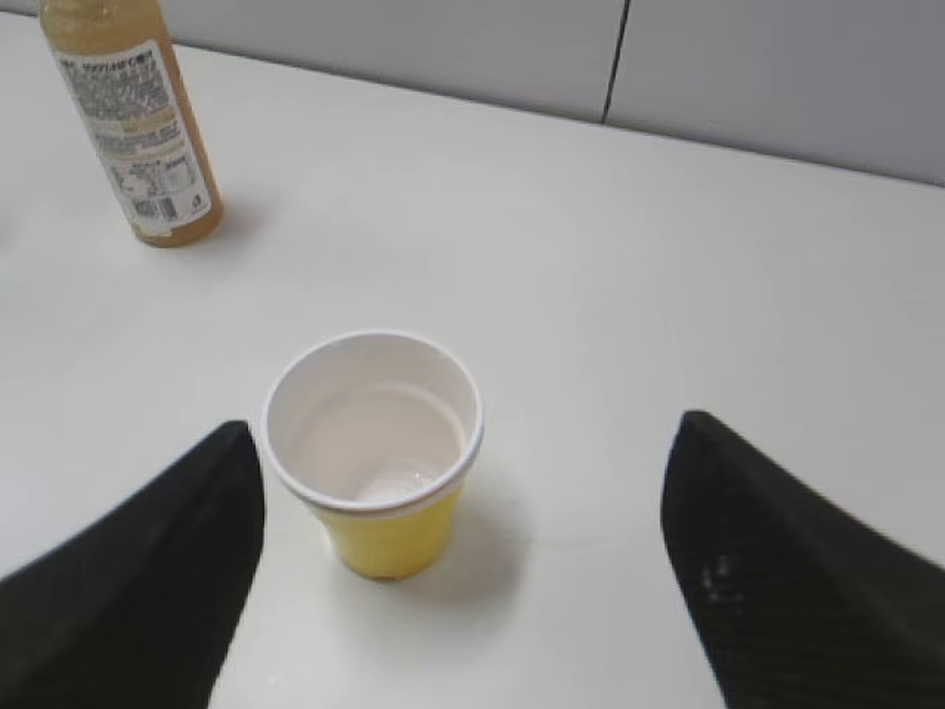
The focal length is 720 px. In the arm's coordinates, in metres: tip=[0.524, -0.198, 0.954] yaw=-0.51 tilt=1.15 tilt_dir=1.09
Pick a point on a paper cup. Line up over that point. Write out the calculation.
Paper cup: pixel (372, 420)
Going straight down, the gripper lands: below the image
Error right in the image ≈ -0.042 m
Error up in the image ≈ 0.102 m
Image right, in the arm's axes = (cos(yaw), sin(yaw)) = (cos(-0.51), sin(-0.51)) = (0.873, -0.488)
Image up, in the arm's axes = (-sin(yaw), cos(yaw)) = (0.488, 0.873)
Move = error right × image right + error up × image up = -0.042 × (0.873, -0.488) + 0.102 × (0.488, 0.873) = (0.013, 0.110) m
New position = tip + move = (0.524, -0.198) + (0.013, 0.110) = (0.537, -0.088) m
Length of the move = √(0.013² + 0.110²) = 0.111 m
Already lined up (within 0.02 m)? 0.111 ≥ 0.02, so no
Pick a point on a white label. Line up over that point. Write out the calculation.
White label: pixel (123, 92)
Going straight down, the gripper lands: below the image
Error right in the image ≈ -0.155 m
Error up in the image ≈ 0.241 m
Image right, in the arm's axes = (cos(yaw), sin(yaw)) = (cos(-0.51), sin(-0.51)) = (0.873, -0.488)
Image up, in the arm's axes = (-sin(yaw), cos(yaw)) = (0.488, 0.873)
Move = error right × image right + error up × image up = -0.155 × (0.873, -0.488) + 0.241 × (0.488, 0.873) = (-0.018, 0.286) m
New position = tip + move = (0.524, -0.198) + (-0.018, 0.286) = (0.506, 0.088) m
Length of the move = √((-0.018)² + 0.286²) = 0.287 m
Already lined up (within 0.02 m)? 0.287 ≥ 0.02, so no
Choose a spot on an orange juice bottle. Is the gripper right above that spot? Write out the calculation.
Orange juice bottle: pixel (112, 50)
Going straight down, the gripper lands: below the image
Error right in the image ≈ -0.153 m
Error up in the image ≈ 0.242 m
Image right, in the arm's axes = (cos(yaw), sin(yaw)) = (cos(-0.51), sin(-0.51)) = (0.873, -0.488)
Image up, in the arm's axes = (-sin(yaw), cos(yaw)) = (0.488, 0.873)
Move = error right × image right + error up × image up = -0.153 × (0.873, -0.488) + 0.242 × (0.488, 0.873) = (-0.015, 0.286) m
New position = tip + move = (0.524, -0.198) + (-0.015, 0.286) = (0.509, 0.088) m
Length of the move = √((-0.015)² + 0.286²) = 0.286 m
Lined up (within 0.02 m)? 0.286 ≥ 0.02, so no
